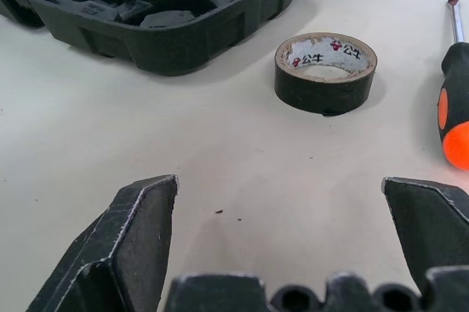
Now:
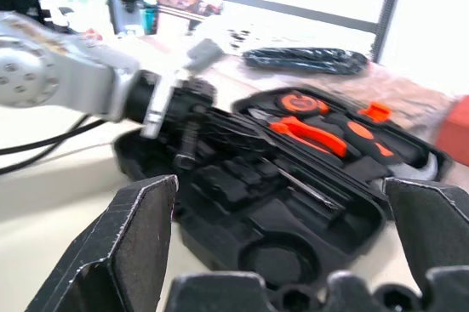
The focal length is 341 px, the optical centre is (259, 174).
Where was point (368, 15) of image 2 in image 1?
out of view
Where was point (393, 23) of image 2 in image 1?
out of view
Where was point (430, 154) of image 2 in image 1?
out of view
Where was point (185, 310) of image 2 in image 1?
on the gripper
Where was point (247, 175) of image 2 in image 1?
out of view
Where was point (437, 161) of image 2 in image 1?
out of view
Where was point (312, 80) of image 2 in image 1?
out of view
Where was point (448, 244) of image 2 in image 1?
on the gripper
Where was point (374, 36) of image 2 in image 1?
out of view
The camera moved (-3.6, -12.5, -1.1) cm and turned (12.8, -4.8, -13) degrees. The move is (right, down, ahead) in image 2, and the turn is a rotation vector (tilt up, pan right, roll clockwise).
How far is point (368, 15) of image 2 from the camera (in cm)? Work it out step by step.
Match in image 1: out of view, so can't triangulate
Depth ≈ 96.0 cm
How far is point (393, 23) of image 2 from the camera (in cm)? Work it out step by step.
Match in image 1: out of view, so can't triangulate
Depth ≈ 91.3 cm
